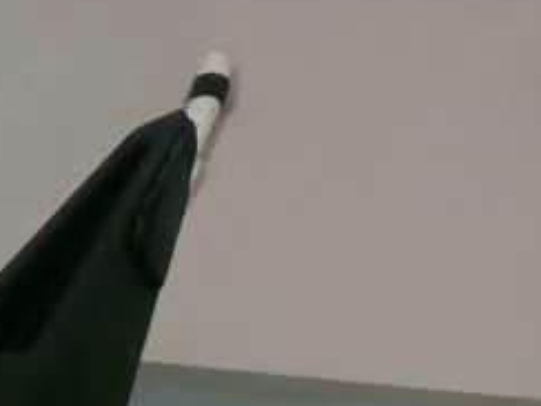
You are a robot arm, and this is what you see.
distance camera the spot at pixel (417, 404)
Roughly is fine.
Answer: Roughly 337 mm.
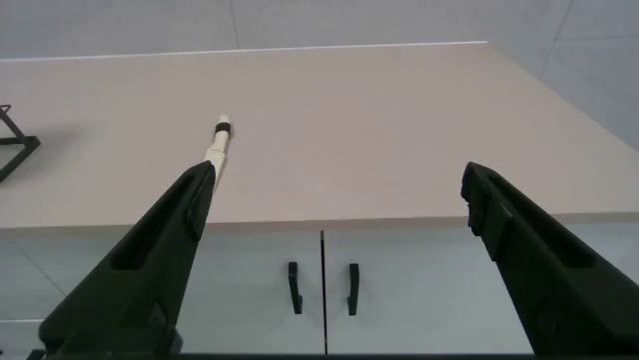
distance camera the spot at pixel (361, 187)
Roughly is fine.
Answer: Roughly 431 mm.
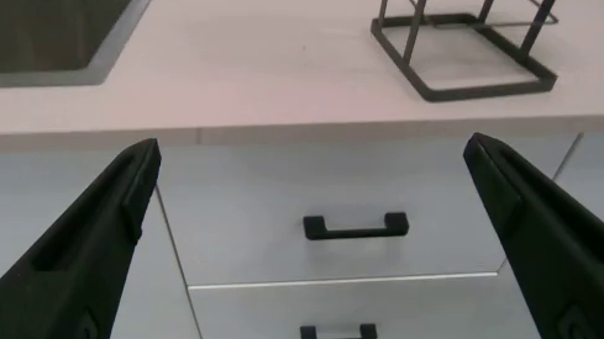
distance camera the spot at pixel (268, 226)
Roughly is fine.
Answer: Roughly 371 mm.
